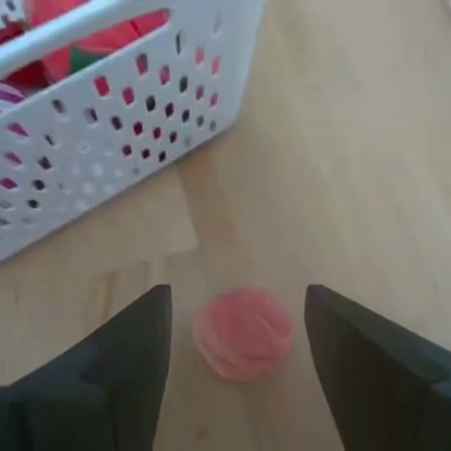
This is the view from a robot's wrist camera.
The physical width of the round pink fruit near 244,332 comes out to 31 mm.
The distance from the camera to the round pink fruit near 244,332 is 137 mm.
